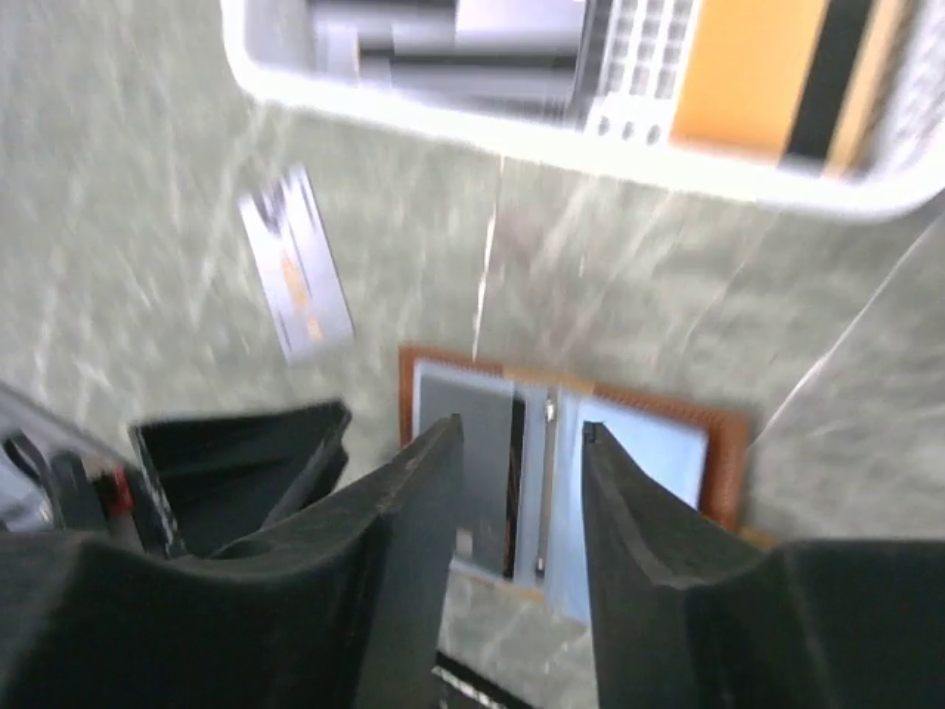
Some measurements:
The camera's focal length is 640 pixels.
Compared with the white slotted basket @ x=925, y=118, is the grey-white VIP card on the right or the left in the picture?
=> left
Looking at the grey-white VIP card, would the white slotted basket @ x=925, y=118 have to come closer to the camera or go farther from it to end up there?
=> farther
